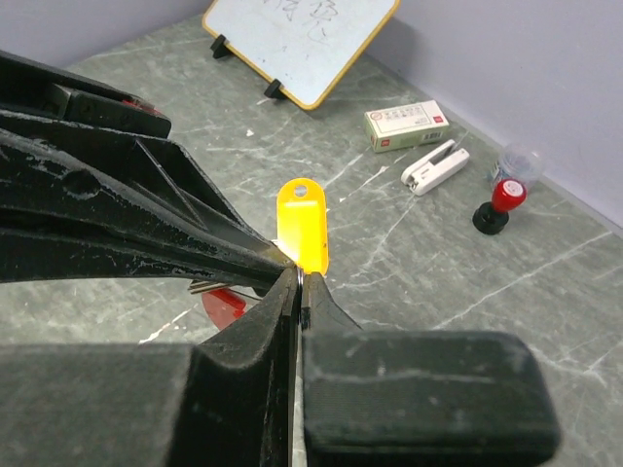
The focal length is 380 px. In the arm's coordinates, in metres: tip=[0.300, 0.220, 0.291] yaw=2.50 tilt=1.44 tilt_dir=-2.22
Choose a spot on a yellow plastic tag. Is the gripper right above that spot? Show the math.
Yellow plastic tag: pixel (302, 203)
Spot straight below the gripper: (304, 394)
Offset right in the image ≈ -0.004 m
Offset up in the image ≈ 0.034 m
Image right, in the arm's axes = (cos(yaw), sin(yaw)) = (cos(2.50), sin(2.50)) = (-0.801, 0.598)
Image up, in the arm's axes = (-sin(yaw), cos(yaw)) = (-0.598, -0.801)
Move = offset right · image right + offset up · image up = -0.004 · (-0.801, 0.598) + 0.034 · (-0.598, -0.801) = (-0.017, -0.030) m
New position = tip + move = (0.300, 0.220) + (-0.017, -0.030) = (0.283, 0.190) m
Distance to move = √((-0.017)² + (-0.030)²) = 0.034 m
Lined up (within 0.02 m)? 0.034 ≥ 0.02, so no
